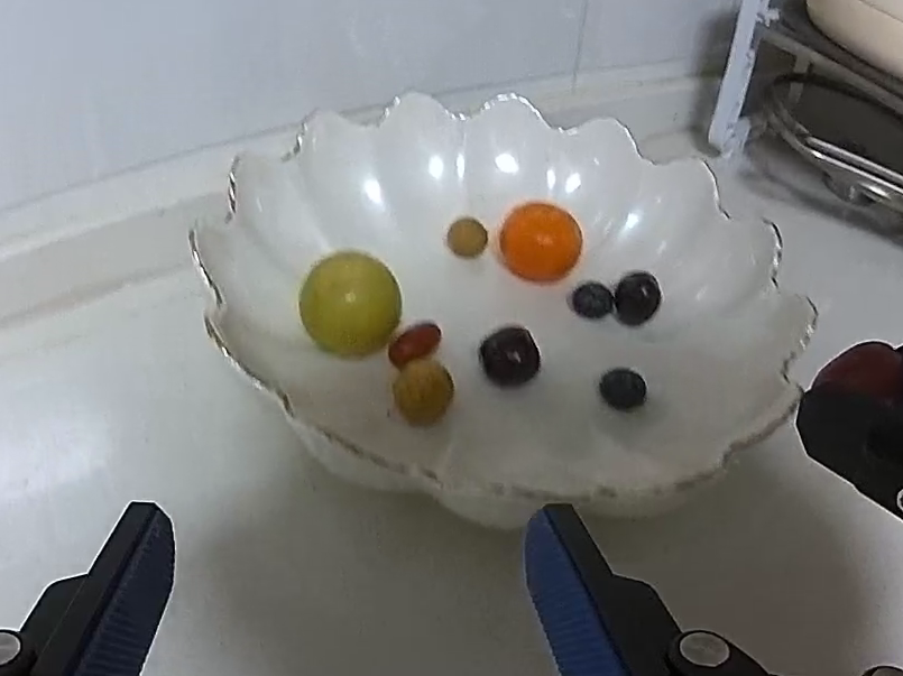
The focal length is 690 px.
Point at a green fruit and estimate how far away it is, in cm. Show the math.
Location: (347, 292)
Endpoints: (349, 251), (349, 357)
Apparent span = 357 - 251 = 106 px
Physical span: about 4.7 cm
Distance = focal length * physical span / apparent span = 690 * 4.7 / 106 = 30.6 cm
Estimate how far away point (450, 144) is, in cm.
39.3
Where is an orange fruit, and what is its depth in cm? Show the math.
Location: (540, 237)
Endpoints: (540, 202), (540, 281)
Apparent span = 281 - 202 = 79 px
Physical span: about 4.2 cm
Distance = focal length * physical span / apparent span = 690 * 4.2 / 79 = 36.7 cm
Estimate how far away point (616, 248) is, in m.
0.367
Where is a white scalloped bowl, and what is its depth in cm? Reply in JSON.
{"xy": [385, 185], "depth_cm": 38.6}
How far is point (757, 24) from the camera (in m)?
0.396
